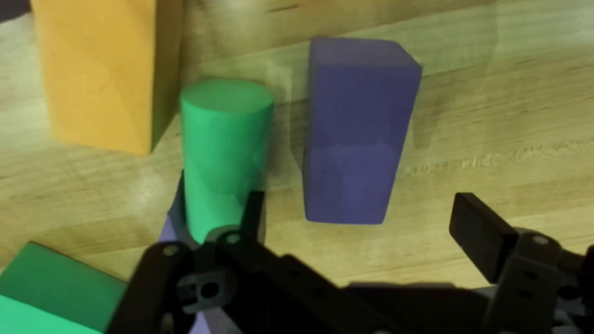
the orange block located at (98, 70) camera range: 11.5 cm.
spatial distance the orange block located at (98, 70) to the green cylinder located at (224, 153): 5.1 cm.
viewer distance to the purple block located at (357, 135): 12.8 cm.
viewer distance to the green block located at (51, 292): 19.3 cm.
real distance the green block located at (51, 292) to the surface at (429, 60): 23.6 cm.
dist the purple block located at (357, 135) to the surface at (493, 157): 10.2 cm.
distance camera to the surface at (176, 142): 17.4 cm.
depth of the green cylinder located at (224, 153): 13.5 cm.
